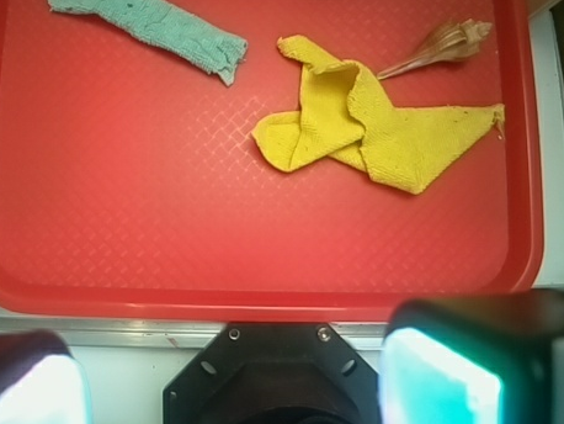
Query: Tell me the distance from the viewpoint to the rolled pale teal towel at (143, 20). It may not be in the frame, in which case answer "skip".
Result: 11.3 inches
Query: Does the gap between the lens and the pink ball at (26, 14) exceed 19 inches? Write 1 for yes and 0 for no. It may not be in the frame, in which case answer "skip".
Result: skip
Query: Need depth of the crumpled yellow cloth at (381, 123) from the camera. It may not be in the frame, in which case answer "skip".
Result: 11.2 inches
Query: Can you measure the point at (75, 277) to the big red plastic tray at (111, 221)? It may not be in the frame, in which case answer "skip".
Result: 1.9 inches
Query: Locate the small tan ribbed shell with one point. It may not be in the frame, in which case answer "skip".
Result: (443, 43)
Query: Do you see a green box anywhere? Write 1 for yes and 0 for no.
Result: 0
